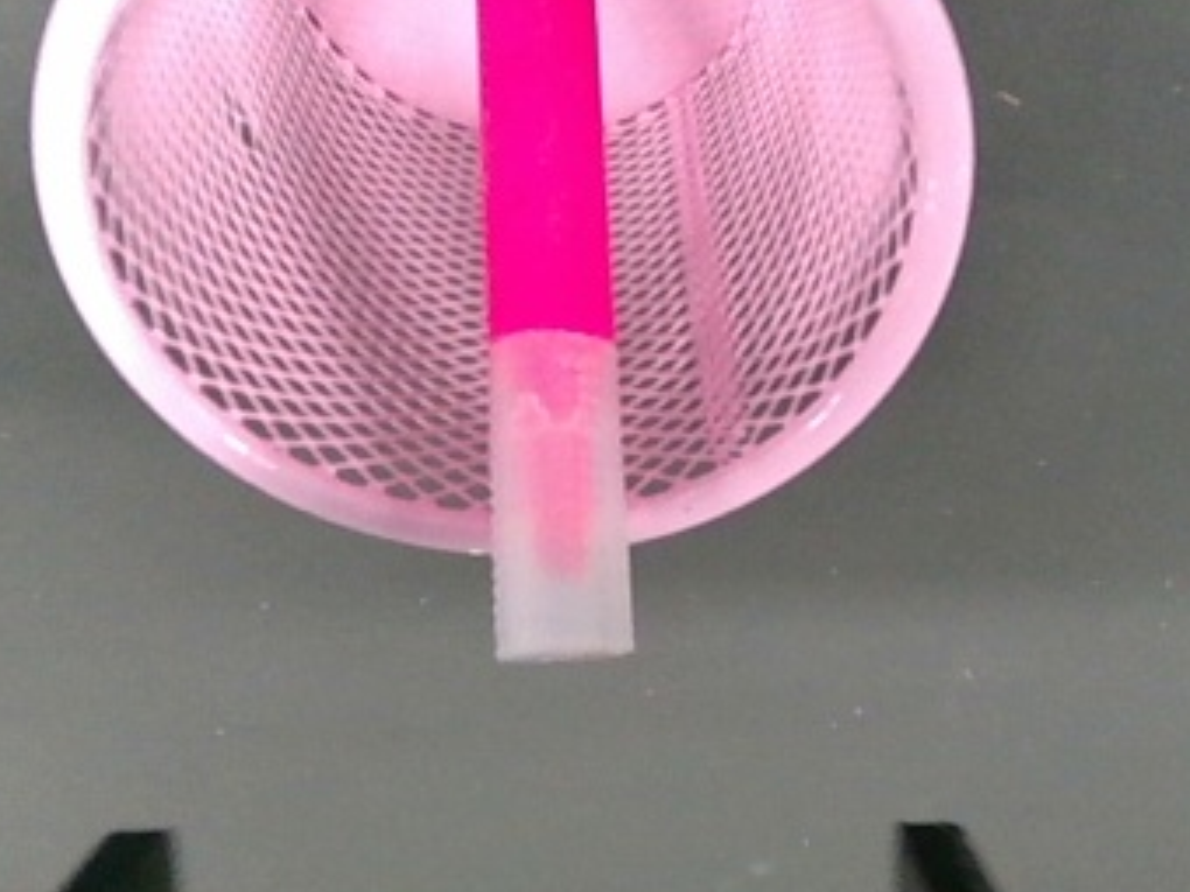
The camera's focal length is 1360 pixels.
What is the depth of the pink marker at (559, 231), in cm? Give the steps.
Physical size ≈ 1.3 cm
Opposite edges: (486, 235), (605, 229)
Size in the image = √((605 − 486)² + (235 − 229)²) = 119 px
Depth = focal length × physical size / size in the image = 1360 × 1.3 / 119 = 14.9 cm
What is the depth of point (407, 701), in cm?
32.8
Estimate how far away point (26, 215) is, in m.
0.241
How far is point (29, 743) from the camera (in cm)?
33.2
